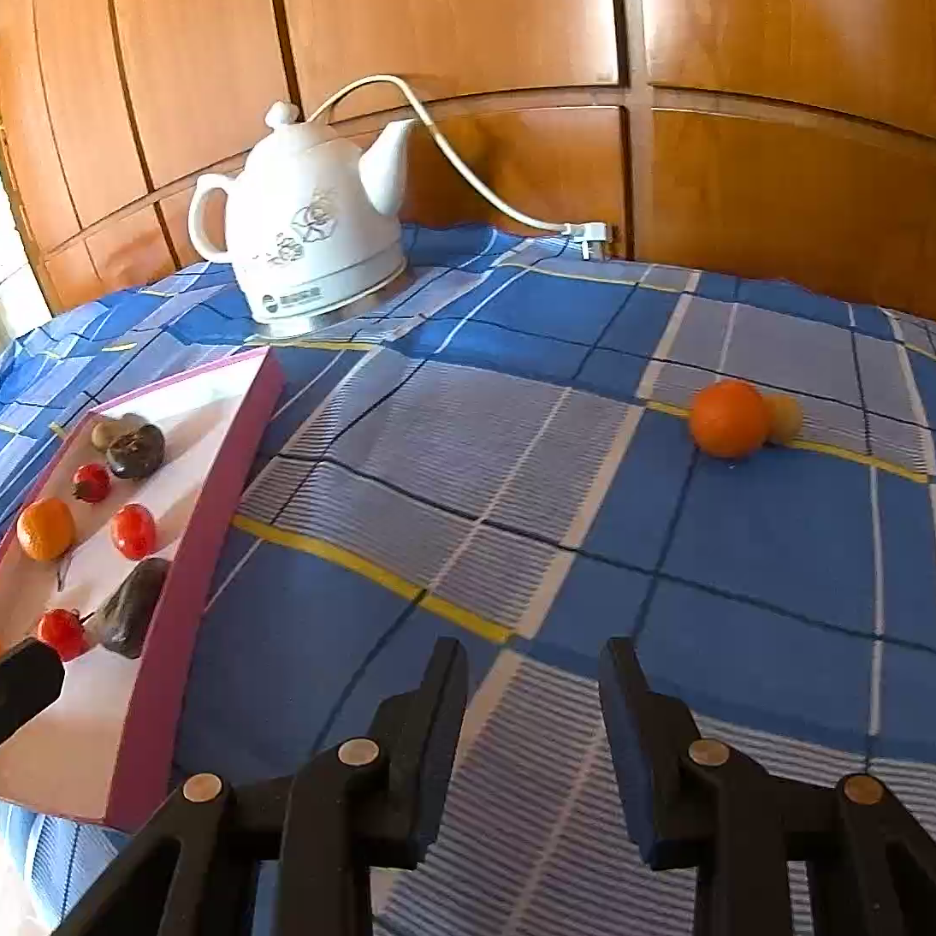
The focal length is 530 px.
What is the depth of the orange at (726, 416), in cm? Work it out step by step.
Real size: about 3.7 cm
Endpoints: (707, 386), (750, 453)
Apparent size = sqrt((750 - 707)^2 + (453 - 386)^2) = 80 px
Depth = focal length * real size / apparent size = 530 * 3.7 / 80 = 24.5 cm
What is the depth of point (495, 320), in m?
0.348
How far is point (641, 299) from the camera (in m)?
0.368
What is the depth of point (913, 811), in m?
0.119
